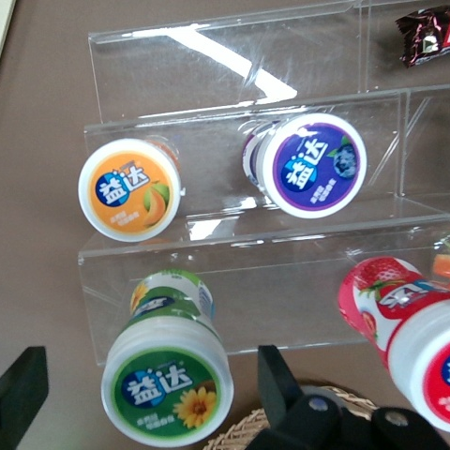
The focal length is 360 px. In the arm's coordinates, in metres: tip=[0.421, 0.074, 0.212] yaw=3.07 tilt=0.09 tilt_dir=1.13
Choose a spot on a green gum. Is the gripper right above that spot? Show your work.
Green gum: at (167, 380)
Going straight down, the gripper lands at: (155, 349)
Error right in the image ≈ 0.006 m
Error up in the image ≈ -0.009 m
Image right, in the arm's axes = (cos(yaw), sin(yaw)) = (cos(3.07), sin(3.07)) = (-0.997, 0.072)
Image up, in the arm's axes = (-sin(yaw), cos(yaw)) = (-0.072, -0.997)
Move = error right * image right + error up * image up = 0.006 * (-0.997, 0.072) + (-0.009) * (-0.072, -0.997) = (-0.005, 0.009) m
New position = tip + move = (0.421, 0.074) + (-0.005, 0.009) = (0.416, 0.083) m
Length of the move = sqrt((-0.005)^2 + 0.009^2) = 0.010 m
Lined up (within 0.02 m)? 0.010 < 0.02, so yes
